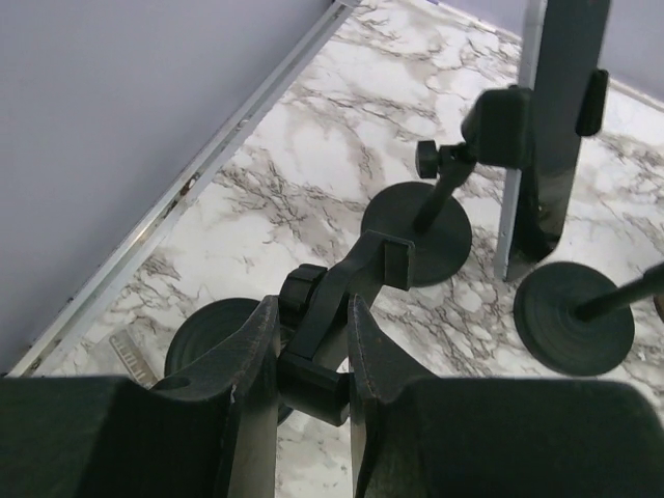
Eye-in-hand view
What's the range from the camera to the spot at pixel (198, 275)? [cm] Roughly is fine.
39 cm.
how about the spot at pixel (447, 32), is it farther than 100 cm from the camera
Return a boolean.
False
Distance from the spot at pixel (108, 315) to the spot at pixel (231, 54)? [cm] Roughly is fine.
30 cm.
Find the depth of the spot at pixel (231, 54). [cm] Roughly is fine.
44 cm.
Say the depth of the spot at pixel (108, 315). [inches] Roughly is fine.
15 in.
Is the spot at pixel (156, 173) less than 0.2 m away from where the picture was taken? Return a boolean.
False
